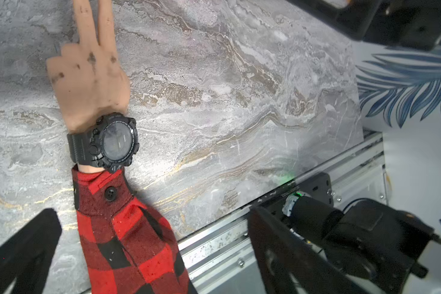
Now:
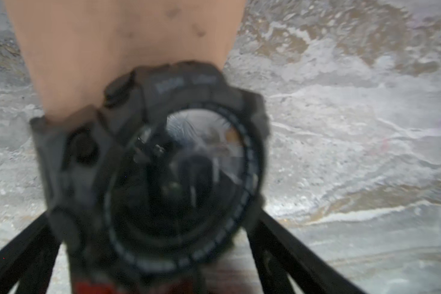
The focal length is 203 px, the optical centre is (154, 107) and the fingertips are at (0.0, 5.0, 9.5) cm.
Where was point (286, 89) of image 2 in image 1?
[153, 116]
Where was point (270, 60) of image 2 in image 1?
[145, 107]
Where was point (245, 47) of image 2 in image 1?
[135, 103]
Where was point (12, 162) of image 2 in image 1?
[31, 170]
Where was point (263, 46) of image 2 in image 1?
[142, 102]
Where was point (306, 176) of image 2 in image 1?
[168, 150]
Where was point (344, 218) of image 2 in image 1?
[187, 166]
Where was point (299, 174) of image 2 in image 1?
[166, 150]
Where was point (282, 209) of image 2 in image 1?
[163, 167]
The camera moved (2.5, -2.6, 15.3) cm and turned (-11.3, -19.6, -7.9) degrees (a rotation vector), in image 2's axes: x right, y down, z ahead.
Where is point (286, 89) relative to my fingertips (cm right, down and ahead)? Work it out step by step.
Match in image 1: (153, 116)
Lens distortion: small
Corrected for the turn = (153, 116) rotated by (11.3, 19.6, 7.9) degrees = (227, 80)
Disparity in x = 227 - 286 = -59 px
Pixels from centre = 227 - 154 = 73 px
Depth = (focal length * move right - pixels from centre * move ahead) / disparity = (203 * 2.5 - 73 * 15.3) / (-59) = (507.5 - 1116.9) / (-59) = -609.4 / (-59) = 10.3 cm
Right of the camera = (x - centre x) * depth / focal length = (286 - 154) * 10.3 / 203 = 6.7 cm
Down from the camera = (y - centre y) * depth / focal length = (89 - 107) * 10.3 / 203 = -0.9 cm
Offset = (right, down, depth) - fingertips = (6.7, -0.9, 10.3) - (0.0, 5.0, 9.5) = (6.7, -5.9, 0.8) cm
Between the fingers? no
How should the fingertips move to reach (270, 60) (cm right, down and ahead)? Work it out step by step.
Match in image 1: (145, 107)
Lens distortion: small
Corrected for the turn = (145, 107) rotated by (11.3, 19.6, 7.9) degrees = (220, 69)
Disparity in x = 220 - 270 = -50 px
Pixels from centre = 220 - 154 = 66 px
Depth = (focal length * move right - pixels from centre * move ahead) / disparity = (203 * 2.5 - 66 * 15.3) / (-50) = (507.5 - 1009.8) / (-50) = -502.3 / (-50) = 10.0 cm
Right of the camera ≈ 5.8 cm
Down from the camera ≈ -2.1 cm
Offset = (right, down, depth) - fingertips = (5.8, -2.1, 10.0) - (0.0, 5.0, 9.5) = (5.8, -7.1, 0.5) cm
Between the fingers? no
